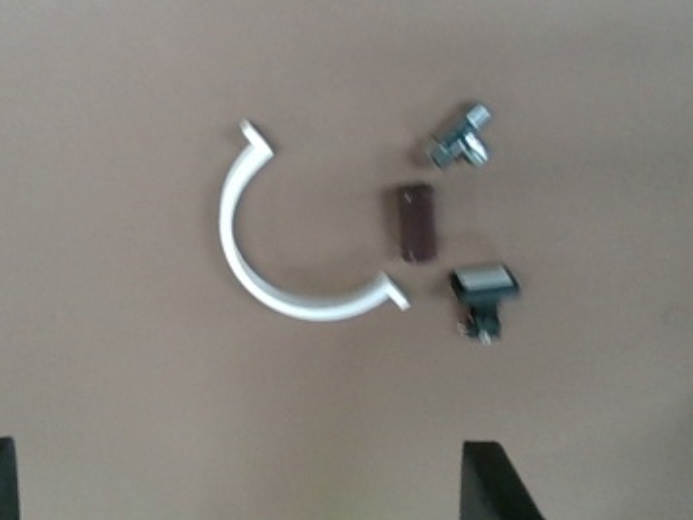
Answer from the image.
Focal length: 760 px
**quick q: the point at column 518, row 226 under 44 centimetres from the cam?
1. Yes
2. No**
2

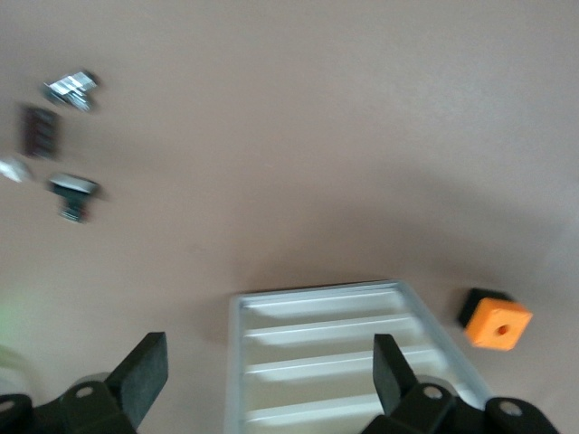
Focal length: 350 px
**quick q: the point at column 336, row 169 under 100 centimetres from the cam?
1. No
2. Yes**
2

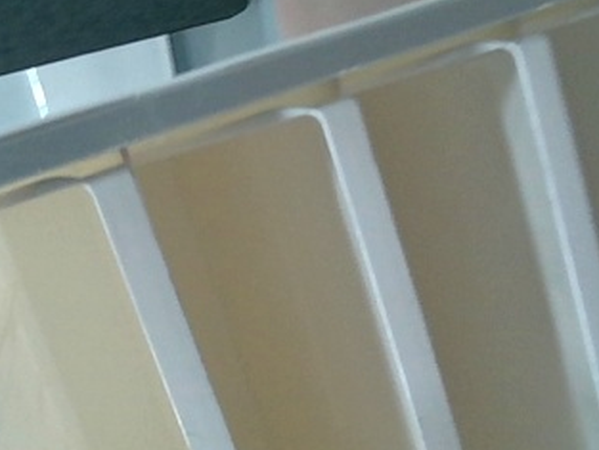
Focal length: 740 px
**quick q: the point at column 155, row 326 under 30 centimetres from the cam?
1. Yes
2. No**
1

